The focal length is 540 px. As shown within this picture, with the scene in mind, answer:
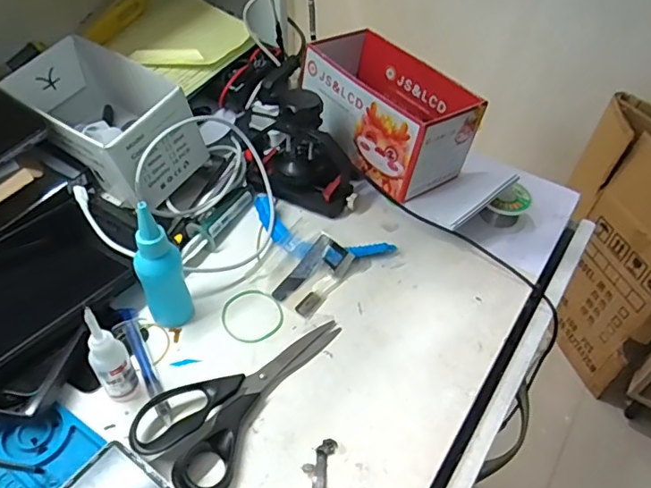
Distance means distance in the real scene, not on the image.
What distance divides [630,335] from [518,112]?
65.3 centimetres

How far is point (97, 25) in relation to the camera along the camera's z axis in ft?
2.11

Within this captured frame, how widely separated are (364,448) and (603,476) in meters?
1.01

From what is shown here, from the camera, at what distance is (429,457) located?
382 mm

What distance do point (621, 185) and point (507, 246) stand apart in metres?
0.70

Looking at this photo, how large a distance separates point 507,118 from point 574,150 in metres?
0.20

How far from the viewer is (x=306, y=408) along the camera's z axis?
404mm

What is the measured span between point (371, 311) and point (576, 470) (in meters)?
0.97

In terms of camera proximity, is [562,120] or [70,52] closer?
[70,52]

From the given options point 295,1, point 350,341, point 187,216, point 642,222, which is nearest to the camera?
point 350,341

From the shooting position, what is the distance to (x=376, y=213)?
55.0 cm

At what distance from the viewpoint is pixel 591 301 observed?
1196mm

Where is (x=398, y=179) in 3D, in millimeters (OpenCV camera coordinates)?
(72, -64, 529)

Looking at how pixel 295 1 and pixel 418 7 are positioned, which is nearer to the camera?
pixel 418 7

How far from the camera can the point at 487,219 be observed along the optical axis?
54.7cm

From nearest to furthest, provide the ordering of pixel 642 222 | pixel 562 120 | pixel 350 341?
pixel 350 341, pixel 642 222, pixel 562 120

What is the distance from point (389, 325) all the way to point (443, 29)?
1.14m

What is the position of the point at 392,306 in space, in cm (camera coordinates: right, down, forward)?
(5.9, 5.5, 47.3)

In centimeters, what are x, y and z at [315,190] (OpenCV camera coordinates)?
(-1.1, -5.5, 55.3)

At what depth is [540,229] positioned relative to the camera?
0.55 metres

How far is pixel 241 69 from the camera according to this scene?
0.59m

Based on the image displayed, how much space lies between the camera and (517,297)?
47.9cm

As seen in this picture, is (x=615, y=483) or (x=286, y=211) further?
(x=615, y=483)
